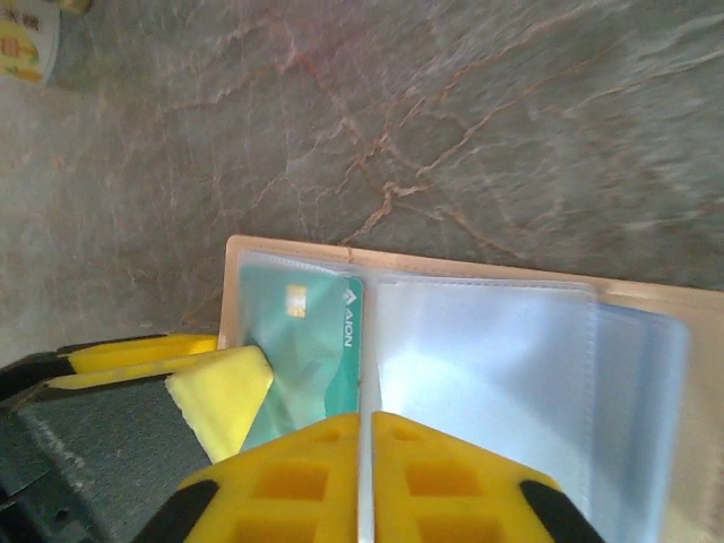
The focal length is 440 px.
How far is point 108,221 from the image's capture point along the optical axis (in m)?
0.25

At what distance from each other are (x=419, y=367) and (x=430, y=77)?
0.08 metres

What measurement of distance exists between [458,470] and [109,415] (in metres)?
0.10

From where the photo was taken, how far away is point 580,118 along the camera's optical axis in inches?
4.01

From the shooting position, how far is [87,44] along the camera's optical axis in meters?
0.26

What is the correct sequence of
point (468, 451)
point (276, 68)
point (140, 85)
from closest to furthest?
point (468, 451) → point (276, 68) → point (140, 85)

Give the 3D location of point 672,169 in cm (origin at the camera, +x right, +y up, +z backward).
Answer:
(6.4, 2.1, -9.2)

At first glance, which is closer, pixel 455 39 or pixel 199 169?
pixel 455 39

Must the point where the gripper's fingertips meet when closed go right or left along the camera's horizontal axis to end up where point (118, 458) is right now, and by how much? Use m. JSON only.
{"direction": "left", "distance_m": 0.067}

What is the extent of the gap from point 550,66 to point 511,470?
0.297ft

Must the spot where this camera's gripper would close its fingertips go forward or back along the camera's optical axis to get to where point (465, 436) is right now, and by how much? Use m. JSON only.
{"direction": "forward", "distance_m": 0.025}

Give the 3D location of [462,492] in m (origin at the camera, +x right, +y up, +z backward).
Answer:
(0.016, -0.037, -0.072)

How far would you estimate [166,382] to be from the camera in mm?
123

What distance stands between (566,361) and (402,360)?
0.149 ft

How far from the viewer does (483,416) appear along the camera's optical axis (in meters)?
0.12

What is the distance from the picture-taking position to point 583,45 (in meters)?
0.10

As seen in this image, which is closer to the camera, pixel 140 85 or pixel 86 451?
pixel 86 451

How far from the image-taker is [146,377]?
0.415ft

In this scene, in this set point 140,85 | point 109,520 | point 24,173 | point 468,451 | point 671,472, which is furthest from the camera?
point 24,173

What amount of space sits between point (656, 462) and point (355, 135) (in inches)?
4.60

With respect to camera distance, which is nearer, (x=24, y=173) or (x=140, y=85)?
(x=140, y=85)

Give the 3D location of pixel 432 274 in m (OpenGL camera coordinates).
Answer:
(0.019, -0.002, -0.126)

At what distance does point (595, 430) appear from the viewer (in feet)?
0.33

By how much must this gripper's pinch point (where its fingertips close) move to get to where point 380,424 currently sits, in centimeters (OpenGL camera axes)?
(0.2, 0.6, 1.1)

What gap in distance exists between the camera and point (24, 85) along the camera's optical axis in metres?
0.33

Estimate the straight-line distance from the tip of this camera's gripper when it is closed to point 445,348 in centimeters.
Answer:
3.7

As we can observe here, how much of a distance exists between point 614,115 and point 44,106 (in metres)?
0.36
